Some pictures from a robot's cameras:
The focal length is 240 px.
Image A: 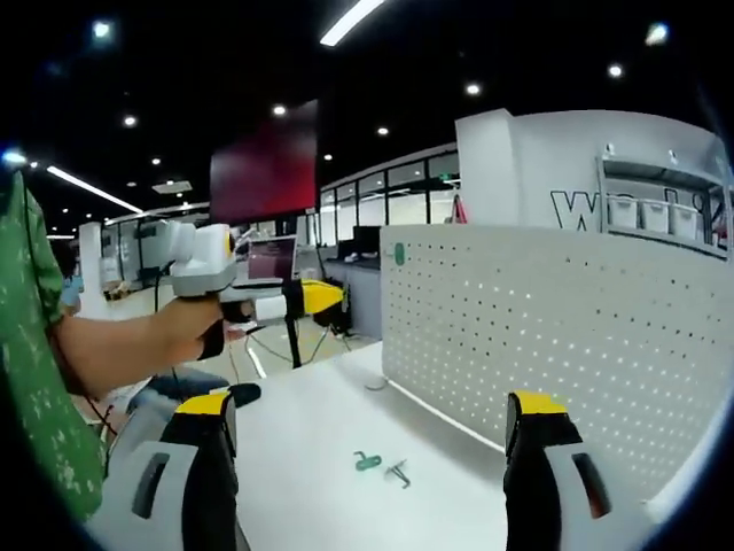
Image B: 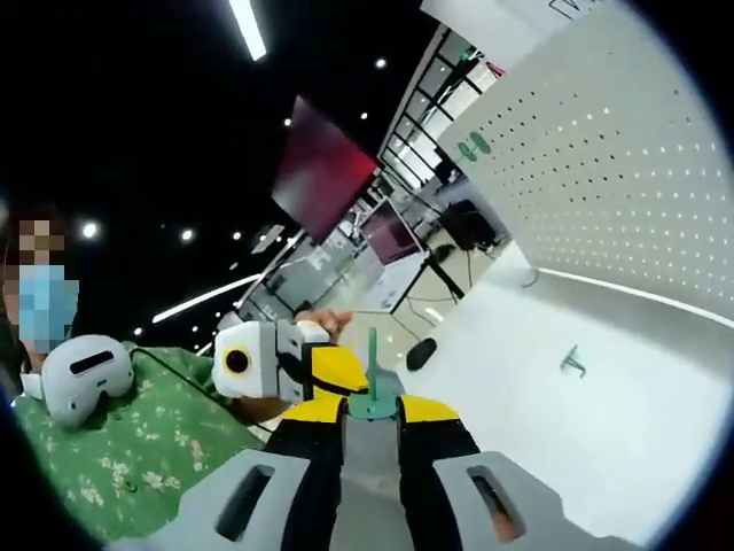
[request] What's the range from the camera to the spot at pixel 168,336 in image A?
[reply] Judging by eye, the spot at pixel 168,336 in image A is 17.7 cm from the camera.
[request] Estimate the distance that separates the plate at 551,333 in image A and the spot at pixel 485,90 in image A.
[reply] The straight-line distance between the plate at 551,333 in image A and the spot at pixel 485,90 in image A is 313.0 cm.
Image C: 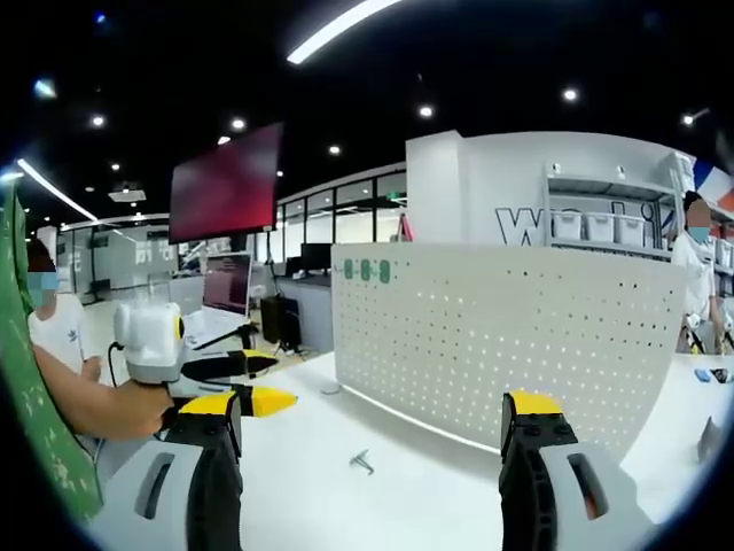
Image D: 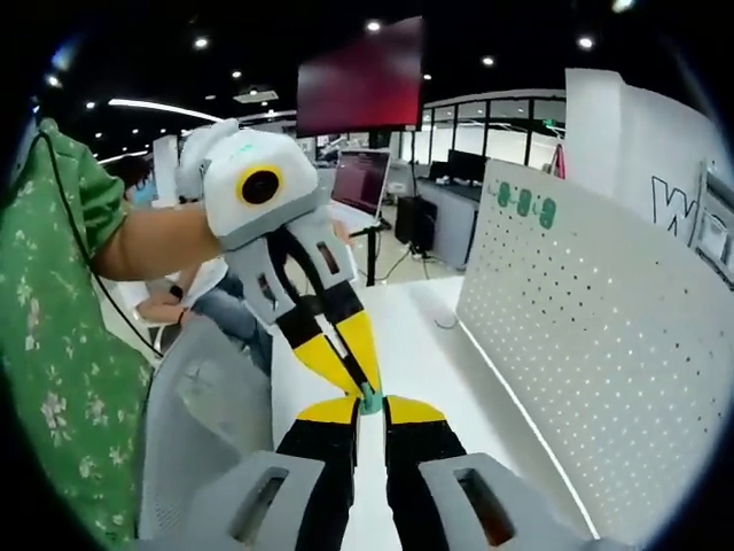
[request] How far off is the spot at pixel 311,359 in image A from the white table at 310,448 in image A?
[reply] The spot at pixel 311,359 in image A lies at a distance from the white table at 310,448 in image A of about 192.0 cm.
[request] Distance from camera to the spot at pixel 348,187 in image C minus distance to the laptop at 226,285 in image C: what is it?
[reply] Subtracting the depth of the laptop at 226,285 in image C from that of the spot at pixel 348,187 in image C gives 369.0 cm.
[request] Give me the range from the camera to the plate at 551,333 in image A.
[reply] Along the camera's viewing axis, the plate at 551,333 in image A is 24.5 cm out.
